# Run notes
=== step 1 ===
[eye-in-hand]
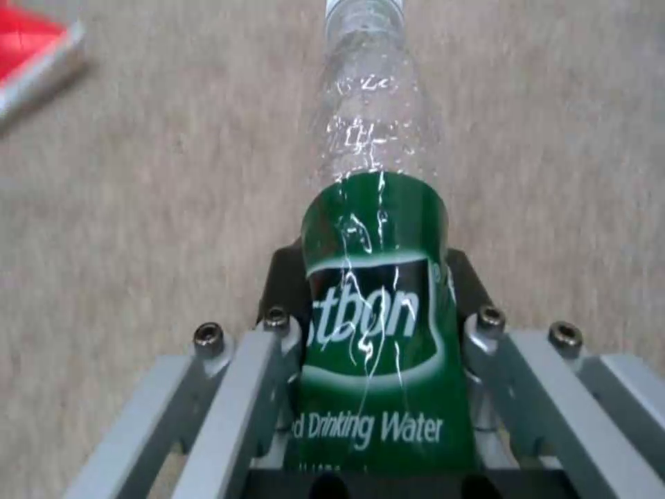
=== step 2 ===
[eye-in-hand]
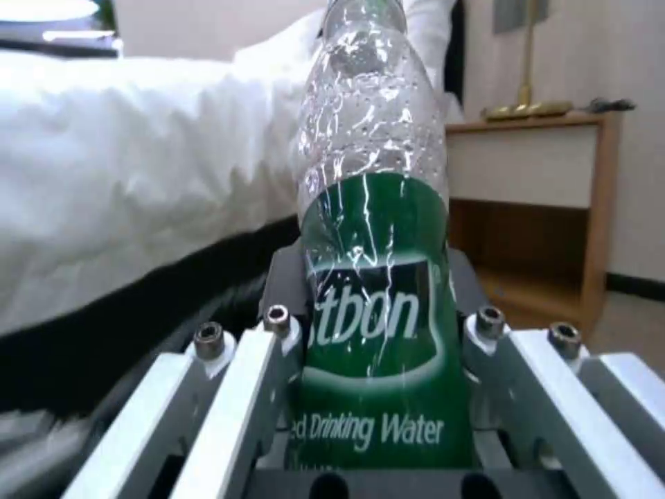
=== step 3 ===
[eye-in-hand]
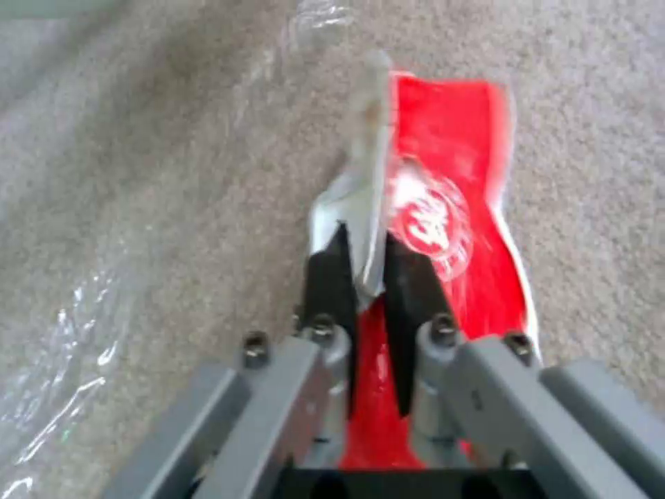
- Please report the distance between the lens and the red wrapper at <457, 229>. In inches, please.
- 5.9 inches
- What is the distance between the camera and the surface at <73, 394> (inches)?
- 6.6 inches
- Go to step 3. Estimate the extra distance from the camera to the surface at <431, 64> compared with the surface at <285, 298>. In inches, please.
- 2.2 inches
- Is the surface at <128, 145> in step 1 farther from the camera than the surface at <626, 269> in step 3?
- yep
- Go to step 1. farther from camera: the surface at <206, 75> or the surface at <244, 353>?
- the surface at <206, 75>
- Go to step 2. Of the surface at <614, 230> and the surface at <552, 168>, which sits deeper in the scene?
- the surface at <614, 230>
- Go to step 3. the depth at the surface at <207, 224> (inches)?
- 7.9 inches
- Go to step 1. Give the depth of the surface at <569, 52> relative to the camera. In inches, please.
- 11.1 inches
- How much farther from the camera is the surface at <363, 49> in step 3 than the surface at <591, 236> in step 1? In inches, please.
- 2.3 inches
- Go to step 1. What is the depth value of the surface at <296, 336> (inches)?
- 3.5 inches
